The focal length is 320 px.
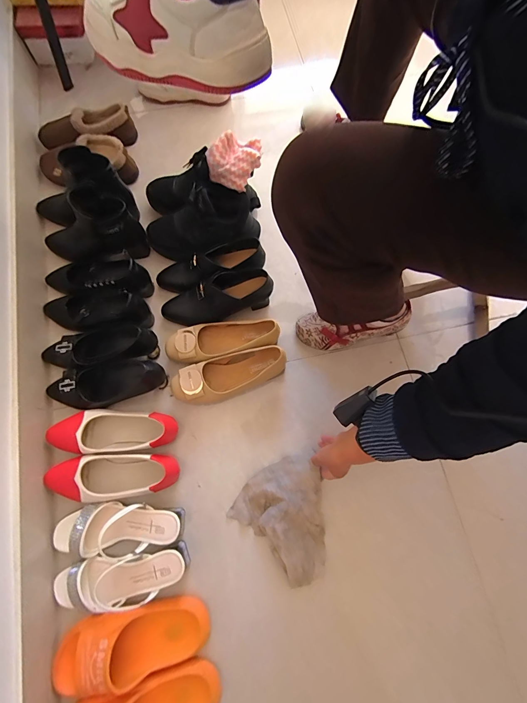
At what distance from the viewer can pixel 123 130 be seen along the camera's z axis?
810 mm

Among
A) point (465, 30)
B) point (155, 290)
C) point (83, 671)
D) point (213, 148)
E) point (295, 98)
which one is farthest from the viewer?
point (295, 98)

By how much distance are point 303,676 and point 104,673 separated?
418 millimetres

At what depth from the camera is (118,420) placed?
654 millimetres

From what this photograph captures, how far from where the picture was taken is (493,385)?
0.259 m

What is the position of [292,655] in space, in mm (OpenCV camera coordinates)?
(63, 662, 688)

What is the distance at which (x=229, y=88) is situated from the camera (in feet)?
1.153

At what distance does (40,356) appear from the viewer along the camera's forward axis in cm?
67.1

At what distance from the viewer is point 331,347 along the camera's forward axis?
27.35 inches

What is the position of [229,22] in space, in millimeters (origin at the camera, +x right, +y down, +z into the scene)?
(-33, -323, 311)

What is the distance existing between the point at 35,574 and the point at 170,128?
1098 millimetres

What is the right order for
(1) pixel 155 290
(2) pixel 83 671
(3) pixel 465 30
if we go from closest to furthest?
(3) pixel 465 30 < (2) pixel 83 671 < (1) pixel 155 290

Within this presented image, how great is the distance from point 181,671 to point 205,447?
0.367 meters

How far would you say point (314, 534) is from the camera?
1.962 feet

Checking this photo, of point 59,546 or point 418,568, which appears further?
point 418,568

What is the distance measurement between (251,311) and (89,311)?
0.367 meters

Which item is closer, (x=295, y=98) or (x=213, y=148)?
(x=213, y=148)

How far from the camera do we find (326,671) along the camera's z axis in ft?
2.196

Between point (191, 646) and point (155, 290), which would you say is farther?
point (155, 290)

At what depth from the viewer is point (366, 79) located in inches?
25.60

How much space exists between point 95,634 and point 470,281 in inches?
30.98

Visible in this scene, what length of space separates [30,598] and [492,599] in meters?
0.906

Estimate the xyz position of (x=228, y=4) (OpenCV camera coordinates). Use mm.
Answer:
(-34, -332, 303)
